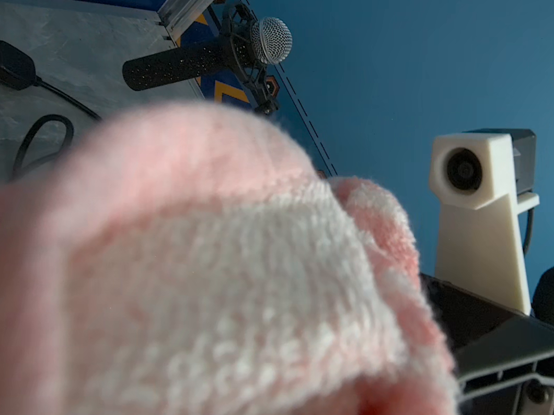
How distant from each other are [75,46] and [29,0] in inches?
2.82

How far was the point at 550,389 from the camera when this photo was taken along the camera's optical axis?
12.6 centimetres

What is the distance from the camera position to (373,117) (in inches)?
23.66

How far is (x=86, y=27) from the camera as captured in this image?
0.569 m

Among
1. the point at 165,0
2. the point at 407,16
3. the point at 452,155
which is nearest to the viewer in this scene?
the point at 452,155

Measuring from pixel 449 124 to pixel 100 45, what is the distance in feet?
1.856

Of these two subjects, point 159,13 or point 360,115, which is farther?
point 159,13

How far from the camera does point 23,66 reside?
45.3 cm

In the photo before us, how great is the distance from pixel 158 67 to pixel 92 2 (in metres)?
0.249

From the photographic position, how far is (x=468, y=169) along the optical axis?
6.00 inches

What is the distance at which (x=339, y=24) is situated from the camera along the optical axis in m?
0.580

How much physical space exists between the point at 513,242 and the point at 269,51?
0.344 m

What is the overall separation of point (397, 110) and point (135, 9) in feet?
1.651

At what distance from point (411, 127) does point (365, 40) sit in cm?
15.8

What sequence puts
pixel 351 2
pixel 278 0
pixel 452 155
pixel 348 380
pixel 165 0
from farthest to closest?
pixel 165 0 > pixel 278 0 > pixel 351 2 > pixel 452 155 > pixel 348 380

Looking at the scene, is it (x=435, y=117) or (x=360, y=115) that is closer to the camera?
(x=435, y=117)

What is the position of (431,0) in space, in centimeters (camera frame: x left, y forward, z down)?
(-24.0, 49.7, -30.1)

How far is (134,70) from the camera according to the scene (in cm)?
49.4

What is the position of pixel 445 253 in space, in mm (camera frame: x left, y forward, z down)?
(-90, 178, 23)

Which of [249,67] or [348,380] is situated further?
[249,67]

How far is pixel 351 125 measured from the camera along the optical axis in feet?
2.053

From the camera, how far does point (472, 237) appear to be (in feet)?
0.536

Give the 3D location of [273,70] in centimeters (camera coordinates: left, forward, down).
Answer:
(0.3, 67.3, -24.9)
